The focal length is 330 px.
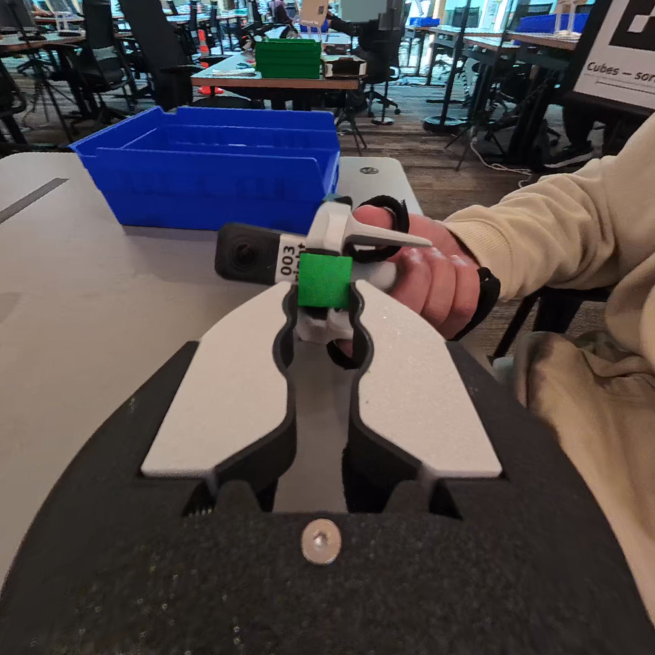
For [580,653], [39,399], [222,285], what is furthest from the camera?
[222,285]

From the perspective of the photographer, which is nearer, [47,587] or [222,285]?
[47,587]

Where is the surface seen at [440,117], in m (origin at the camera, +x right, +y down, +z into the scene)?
(1.176, -2.205, 3.357)

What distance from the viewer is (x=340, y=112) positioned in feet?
11.016

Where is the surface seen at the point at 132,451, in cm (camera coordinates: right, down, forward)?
(-3.8, 2.4, 6.7)

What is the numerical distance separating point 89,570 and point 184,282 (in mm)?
339

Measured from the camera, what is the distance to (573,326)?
4.136ft

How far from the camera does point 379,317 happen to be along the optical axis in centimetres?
10.3

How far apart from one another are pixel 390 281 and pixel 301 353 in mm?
115

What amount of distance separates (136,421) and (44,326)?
1.051 feet

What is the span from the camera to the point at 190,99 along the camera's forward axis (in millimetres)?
2037

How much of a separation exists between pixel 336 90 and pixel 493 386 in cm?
199.2

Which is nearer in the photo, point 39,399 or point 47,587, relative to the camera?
point 47,587

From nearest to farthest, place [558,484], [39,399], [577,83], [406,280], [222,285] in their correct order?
[558,484] → [406,280] → [39,399] → [222,285] → [577,83]

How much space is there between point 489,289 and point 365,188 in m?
0.388

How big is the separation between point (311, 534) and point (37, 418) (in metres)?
0.281

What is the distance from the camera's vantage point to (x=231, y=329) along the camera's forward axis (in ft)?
0.323

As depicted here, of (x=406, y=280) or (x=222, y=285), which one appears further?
(x=222, y=285)

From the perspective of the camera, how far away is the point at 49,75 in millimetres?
3072

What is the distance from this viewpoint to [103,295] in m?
0.338

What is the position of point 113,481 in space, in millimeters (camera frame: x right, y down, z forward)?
(-39, 27, 62)

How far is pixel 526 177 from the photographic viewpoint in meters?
2.486

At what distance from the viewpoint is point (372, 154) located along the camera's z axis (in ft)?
9.211
